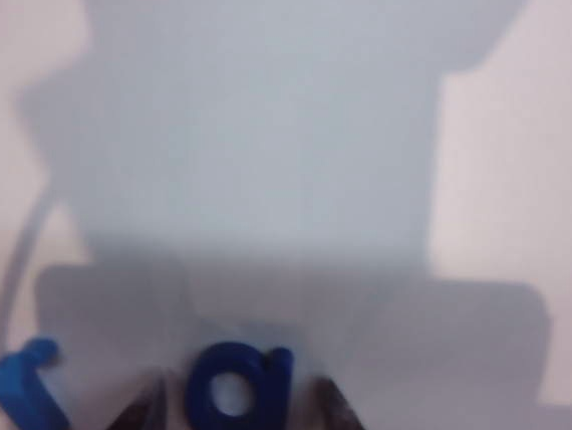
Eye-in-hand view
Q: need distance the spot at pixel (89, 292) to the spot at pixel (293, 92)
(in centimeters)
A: 6.1 cm.
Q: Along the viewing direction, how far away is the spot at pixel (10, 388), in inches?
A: 4.0 in.
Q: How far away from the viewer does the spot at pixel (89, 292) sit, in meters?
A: 0.100 m.
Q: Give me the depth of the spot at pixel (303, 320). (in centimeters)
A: 9.9 cm.
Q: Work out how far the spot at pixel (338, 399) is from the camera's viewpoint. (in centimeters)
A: 8.9 cm.
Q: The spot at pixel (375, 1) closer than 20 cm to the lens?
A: Yes.
